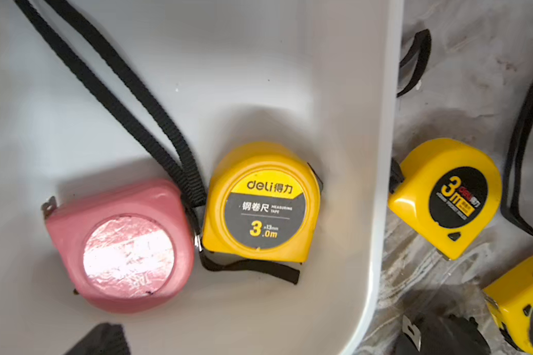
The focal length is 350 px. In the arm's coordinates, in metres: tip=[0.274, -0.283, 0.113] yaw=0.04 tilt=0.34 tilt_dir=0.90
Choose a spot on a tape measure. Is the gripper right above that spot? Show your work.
Tape measure: pixel (446, 183)
Spot straight below the gripper: (240, 221)
Gap right in the image ≈ 0.112 m
Gap up in the image ≈ 0.011 m
Image right, in the arm's axes = (cos(yaw), sin(yaw)) = (cos(0.04), sin(0.04)) = (0.999, 0.040)
Image up, in the arm's axes = (-sin(yaw), cos(yaw)) = (-0.040, 0.999)
Move = gap right × image right + gap up × image up = 0.112 × (0.999, 0.040) + 0.011 × (-0.040, 0.999) = (0.111, 0.015) m
New position = tip + move = (0.274, -0.283) + (0.111, 0.015) = (0.385, -0.268) m
Length of the move = √(0.111² + 0.015²) = 0.112 m
Lined up (within 0.02 m)? 0.112 ≥ 0.02, so no
